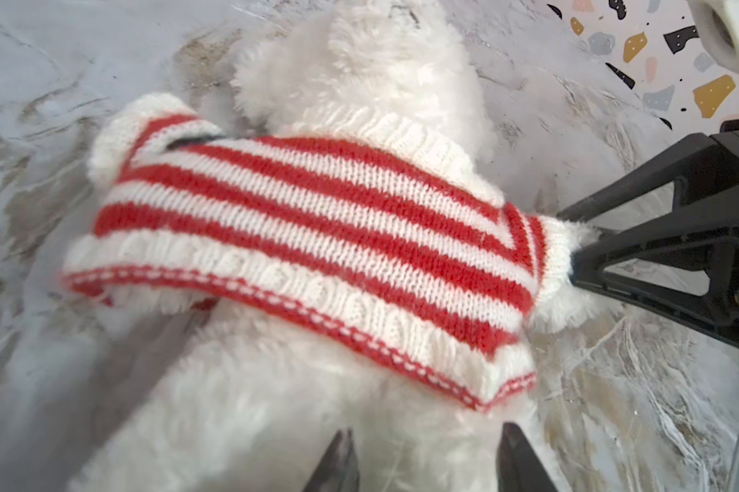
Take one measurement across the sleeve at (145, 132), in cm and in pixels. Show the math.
Actual span ≈ 4.2 cm
Opposite edges: (87, 162), (192, 110)
Span in pixels = √((192 - 87)² + (162 - 110)²) = 117 px
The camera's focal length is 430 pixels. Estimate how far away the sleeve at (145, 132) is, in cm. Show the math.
Distance = focal length · actual span / span in pixels = 430 · 4.2 / 117 = 15.4 cm
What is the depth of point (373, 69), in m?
0.169
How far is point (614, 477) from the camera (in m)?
0.229
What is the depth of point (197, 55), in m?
0.258
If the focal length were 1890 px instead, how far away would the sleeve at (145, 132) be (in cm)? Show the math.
Distance = focal length · actual span / span in pixels = 1890 · 4.2 / 117 = 67.8 cm
